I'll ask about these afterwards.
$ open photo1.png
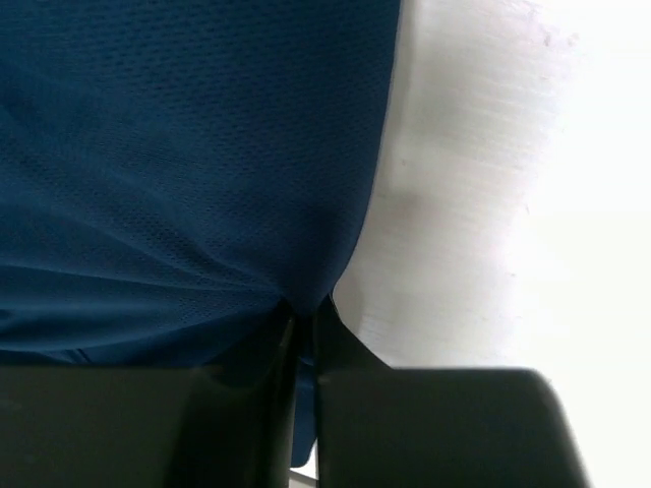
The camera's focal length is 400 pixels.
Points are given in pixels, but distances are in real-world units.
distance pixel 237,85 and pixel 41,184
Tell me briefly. About 7.4 cm apart.
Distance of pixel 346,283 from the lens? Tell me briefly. 14.7 cm, roughly.
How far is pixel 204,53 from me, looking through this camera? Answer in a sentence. The camera is 8.9 cm from pixel 204,53.
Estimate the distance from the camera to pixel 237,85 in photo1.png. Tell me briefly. 9.2 cm, roughly.
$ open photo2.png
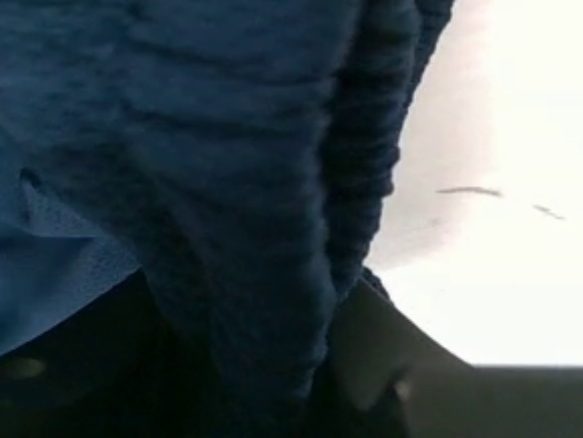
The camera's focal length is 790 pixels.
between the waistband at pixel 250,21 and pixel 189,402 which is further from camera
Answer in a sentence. It's pixel 189,402.
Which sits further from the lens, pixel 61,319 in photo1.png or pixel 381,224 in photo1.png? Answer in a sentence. Pixel 61,319 in photo1.png, it's more distant.
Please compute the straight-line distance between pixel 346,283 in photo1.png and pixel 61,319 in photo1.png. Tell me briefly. Estimated: 11.8 cm.
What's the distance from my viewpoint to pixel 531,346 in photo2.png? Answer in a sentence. Pixel 531,346 in photo2.png sits about 24.2 cm away.
